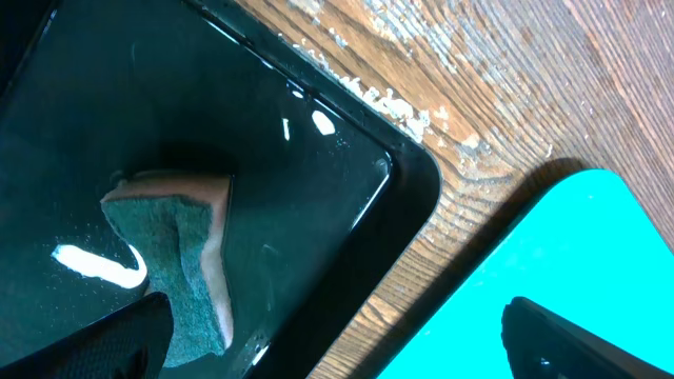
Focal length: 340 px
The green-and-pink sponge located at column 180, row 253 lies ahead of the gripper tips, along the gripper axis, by 5.5 centimeters.
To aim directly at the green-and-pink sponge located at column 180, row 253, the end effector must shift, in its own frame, down.
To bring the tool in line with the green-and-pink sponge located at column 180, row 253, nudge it left.
